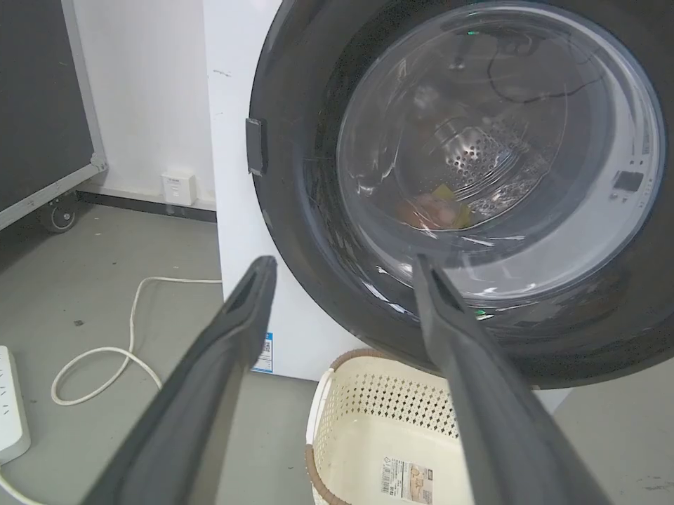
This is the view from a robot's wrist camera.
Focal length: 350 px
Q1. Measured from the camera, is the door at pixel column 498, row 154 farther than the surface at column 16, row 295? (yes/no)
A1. no

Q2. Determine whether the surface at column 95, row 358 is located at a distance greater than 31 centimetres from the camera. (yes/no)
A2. yes

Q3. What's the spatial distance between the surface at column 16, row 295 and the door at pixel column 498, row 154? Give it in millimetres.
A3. 1072 millimetres

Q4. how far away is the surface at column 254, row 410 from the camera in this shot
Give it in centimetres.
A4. 63.5 centimetres

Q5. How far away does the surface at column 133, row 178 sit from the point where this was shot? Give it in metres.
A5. 1.118 metres

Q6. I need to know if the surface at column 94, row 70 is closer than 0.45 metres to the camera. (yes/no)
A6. no

